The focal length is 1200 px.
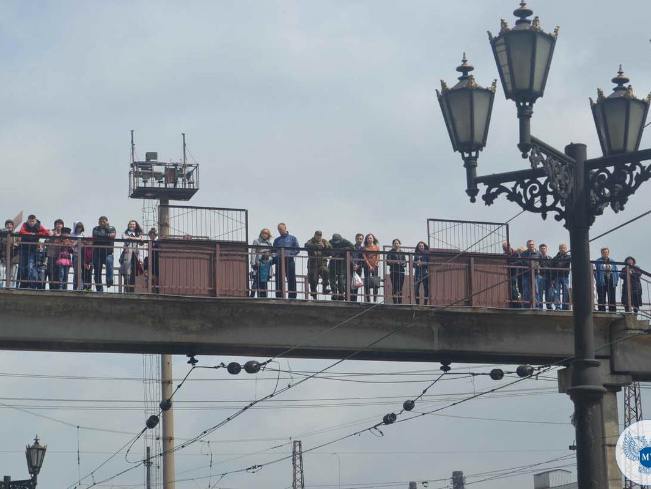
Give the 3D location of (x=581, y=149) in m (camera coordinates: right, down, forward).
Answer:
(2.31, -0.86, 10.86)

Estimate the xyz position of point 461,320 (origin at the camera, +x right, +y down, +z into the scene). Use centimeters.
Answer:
(274, 153, 2427)

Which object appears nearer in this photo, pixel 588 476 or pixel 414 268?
pixel 588 476

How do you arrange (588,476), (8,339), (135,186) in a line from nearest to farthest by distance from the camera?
1. (588,476)
2. (8,339)
3. (135,186)

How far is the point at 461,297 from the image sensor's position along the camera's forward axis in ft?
79.4

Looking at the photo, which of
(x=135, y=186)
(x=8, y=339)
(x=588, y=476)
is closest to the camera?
(x=588, y=476)

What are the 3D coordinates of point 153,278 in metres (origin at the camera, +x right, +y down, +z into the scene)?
(-3.26, 0.64, 22.68)

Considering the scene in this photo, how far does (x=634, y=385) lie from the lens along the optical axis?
128ft

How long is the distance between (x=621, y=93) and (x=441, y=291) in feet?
43.0

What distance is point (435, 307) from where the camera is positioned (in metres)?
23.8

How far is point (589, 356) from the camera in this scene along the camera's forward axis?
33.6 feet

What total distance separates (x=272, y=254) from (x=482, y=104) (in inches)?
491

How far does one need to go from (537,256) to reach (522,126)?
1403 cm

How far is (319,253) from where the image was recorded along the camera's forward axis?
22.8 meters

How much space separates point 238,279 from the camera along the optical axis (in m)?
23.1

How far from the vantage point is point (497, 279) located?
24648mm

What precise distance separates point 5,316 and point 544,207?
13276 mm

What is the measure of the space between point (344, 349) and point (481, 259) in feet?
11.3

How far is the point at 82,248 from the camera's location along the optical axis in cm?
2202

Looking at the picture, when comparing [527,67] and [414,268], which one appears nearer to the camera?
[527,67]

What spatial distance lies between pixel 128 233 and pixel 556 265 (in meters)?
8.58

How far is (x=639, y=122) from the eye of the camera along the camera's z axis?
438 inches

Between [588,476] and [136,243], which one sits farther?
[136,243]
